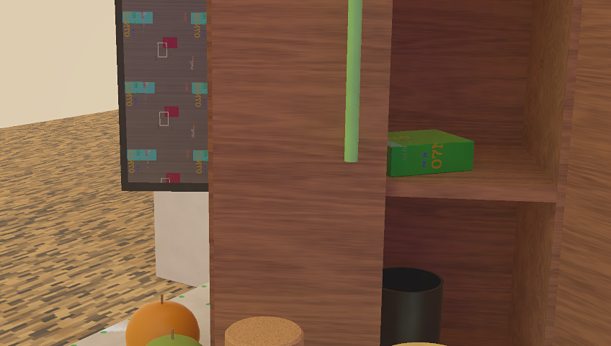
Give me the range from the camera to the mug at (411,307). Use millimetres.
808
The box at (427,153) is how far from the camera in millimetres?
740
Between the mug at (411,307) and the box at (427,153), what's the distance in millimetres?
164
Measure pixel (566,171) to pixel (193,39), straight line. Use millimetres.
505
